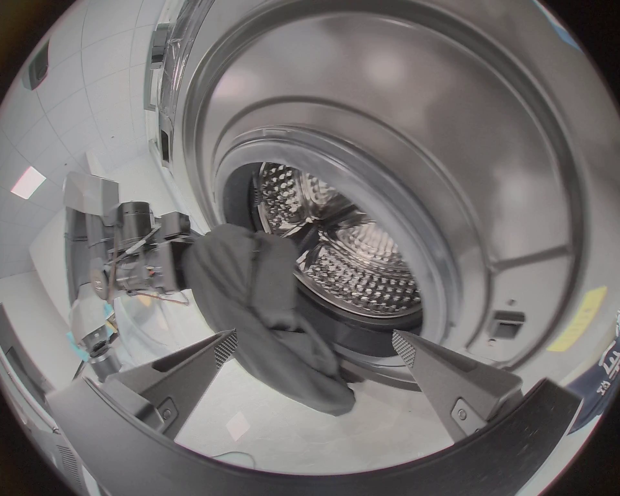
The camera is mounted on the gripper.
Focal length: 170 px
For point (436,325) and point (212,209), which is farther from the camera?
Point (212,209) is farther.
For point (460,283) and point (222,142), which is farther from the camera?
Point (222,142) is farther.
For point (190,163) and point (207,157), which is farther from the camera?
Point (190,163) is farther.
Camera-to-point (447,329) range?
Depth: 10.2 centimeters.
